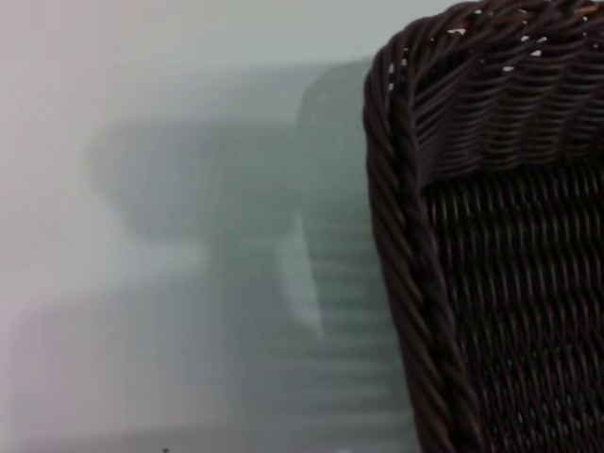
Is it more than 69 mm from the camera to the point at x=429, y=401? yes
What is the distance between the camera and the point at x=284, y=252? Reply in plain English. The z-distance from the camera to the point at x=284, y=252 is 260 mm.
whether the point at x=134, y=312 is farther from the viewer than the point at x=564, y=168 no
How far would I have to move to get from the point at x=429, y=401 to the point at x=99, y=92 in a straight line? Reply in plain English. The 3D distance between the point at x=429, y=401 and the point at x=99, y=92 comes to 200 mm.
